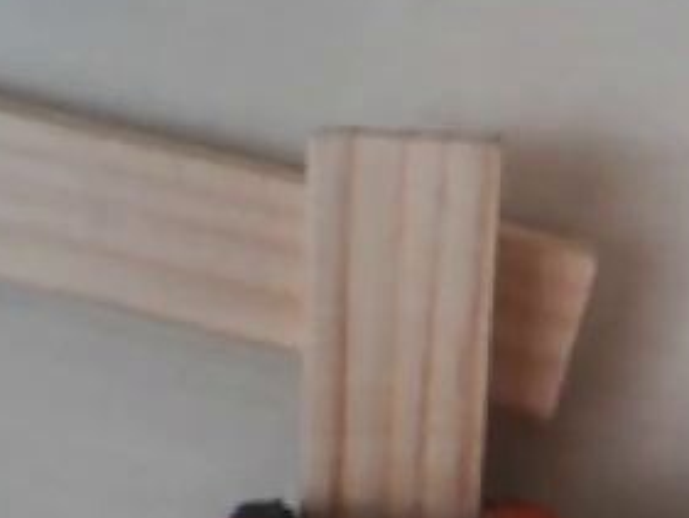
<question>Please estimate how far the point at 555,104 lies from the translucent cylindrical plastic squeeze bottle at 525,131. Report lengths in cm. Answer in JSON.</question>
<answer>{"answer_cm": null}</answer>
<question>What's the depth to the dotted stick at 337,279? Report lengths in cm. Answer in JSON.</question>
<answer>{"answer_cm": null}</answer>
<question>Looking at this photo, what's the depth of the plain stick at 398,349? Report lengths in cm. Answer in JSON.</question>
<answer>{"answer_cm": 10.8}</answer>
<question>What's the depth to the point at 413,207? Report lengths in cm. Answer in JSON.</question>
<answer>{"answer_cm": 10.8}</answer>
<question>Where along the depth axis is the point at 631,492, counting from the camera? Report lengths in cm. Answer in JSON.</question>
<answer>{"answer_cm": 13.1}</answer>
